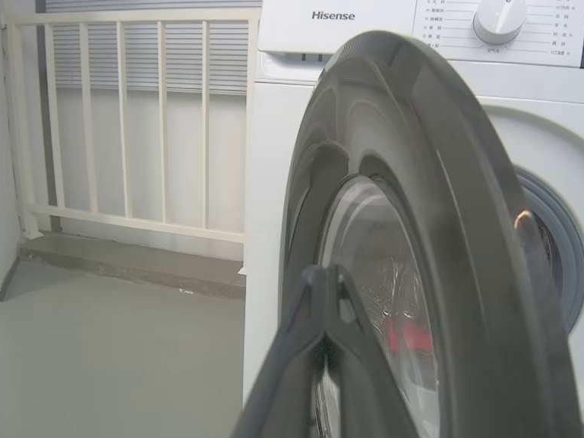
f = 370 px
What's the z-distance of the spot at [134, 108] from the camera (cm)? 153.2
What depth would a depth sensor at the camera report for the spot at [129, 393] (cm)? 90.2
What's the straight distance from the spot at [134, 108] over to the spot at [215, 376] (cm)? 110.6
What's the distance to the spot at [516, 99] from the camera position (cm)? 40.8
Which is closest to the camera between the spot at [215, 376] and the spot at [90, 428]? spot at [90, 428]
